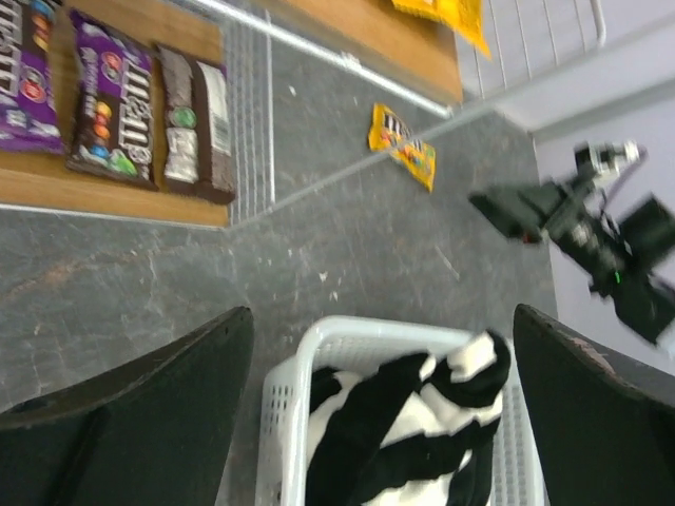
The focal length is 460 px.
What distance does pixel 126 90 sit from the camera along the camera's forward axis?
1.122 ft

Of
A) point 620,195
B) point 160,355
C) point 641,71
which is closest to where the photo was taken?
point 160,355

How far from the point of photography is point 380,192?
1.845 ft

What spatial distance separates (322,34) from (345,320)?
0.22 meters

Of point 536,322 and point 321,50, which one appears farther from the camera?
point 321,50

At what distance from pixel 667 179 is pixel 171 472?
37.64 inches

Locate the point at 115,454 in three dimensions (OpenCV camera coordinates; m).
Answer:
(-0.035, 0.032, 0.077)

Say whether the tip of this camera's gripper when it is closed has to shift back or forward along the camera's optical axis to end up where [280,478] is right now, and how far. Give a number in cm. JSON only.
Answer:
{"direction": "forward", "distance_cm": 17.2}

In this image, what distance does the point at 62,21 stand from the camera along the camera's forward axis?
0.33m

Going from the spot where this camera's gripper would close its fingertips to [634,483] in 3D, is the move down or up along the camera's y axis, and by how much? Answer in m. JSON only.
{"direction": "down", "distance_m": 0.019}

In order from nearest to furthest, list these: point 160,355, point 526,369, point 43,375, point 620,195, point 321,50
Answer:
point 160,355, point 526,369, point 321,50, point 43,375, point 620,195

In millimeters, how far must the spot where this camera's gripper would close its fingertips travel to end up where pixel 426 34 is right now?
140

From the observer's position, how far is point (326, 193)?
19.83 inches

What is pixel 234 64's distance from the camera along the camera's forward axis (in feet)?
1.49

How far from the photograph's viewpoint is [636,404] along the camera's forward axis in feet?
0.23

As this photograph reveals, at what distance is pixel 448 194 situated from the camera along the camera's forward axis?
66.8 centimetres

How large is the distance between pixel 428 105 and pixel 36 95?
24.1 centimetres

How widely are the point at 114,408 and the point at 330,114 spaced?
1.609 feet

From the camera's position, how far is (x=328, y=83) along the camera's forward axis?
0.54 meters

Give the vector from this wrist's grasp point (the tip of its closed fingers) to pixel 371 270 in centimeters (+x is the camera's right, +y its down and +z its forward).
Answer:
(2.6, 0.1, 37.9)

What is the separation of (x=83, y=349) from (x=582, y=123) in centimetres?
94.9

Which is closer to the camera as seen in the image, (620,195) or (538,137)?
(620,195)

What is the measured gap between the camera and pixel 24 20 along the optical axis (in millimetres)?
304

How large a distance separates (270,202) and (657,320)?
1.442ft

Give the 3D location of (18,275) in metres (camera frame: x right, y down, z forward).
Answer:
(-0.201, 0.014, 0.311)

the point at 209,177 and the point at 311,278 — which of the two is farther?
the point at 311,278

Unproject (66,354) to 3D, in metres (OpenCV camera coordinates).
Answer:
(-0.177, 0.067, 0.319)
